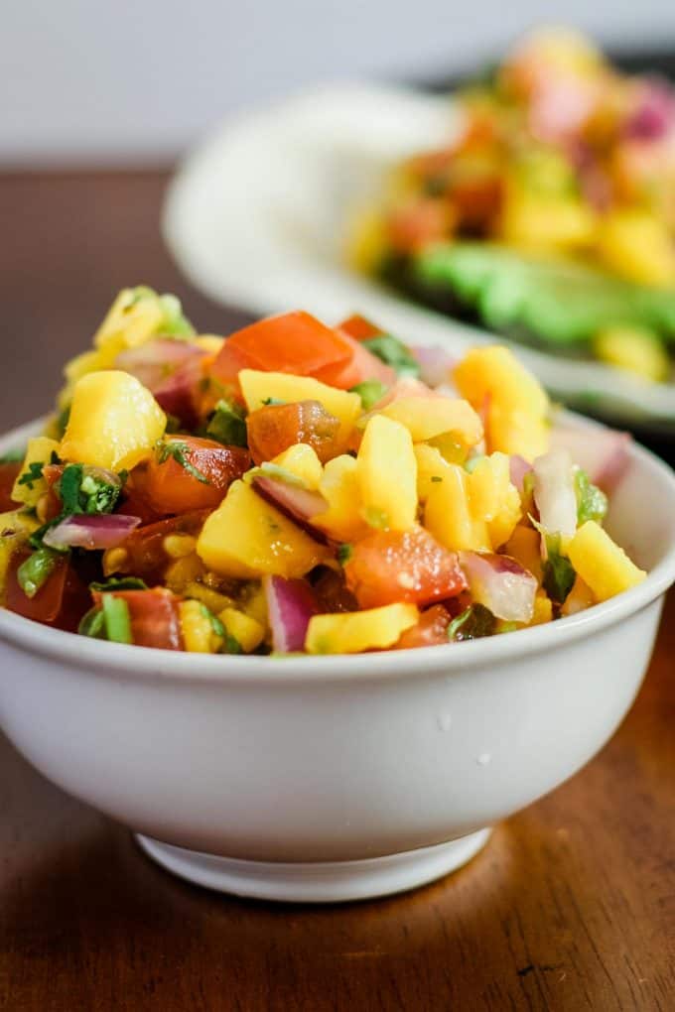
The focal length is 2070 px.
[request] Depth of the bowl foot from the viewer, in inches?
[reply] Its depth is about 13.2 inches.
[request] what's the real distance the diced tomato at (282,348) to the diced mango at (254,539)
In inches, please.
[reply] The distance is about 2.0 inches.
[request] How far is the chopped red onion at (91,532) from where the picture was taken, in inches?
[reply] It's roughly 13.0 inches from the lens.
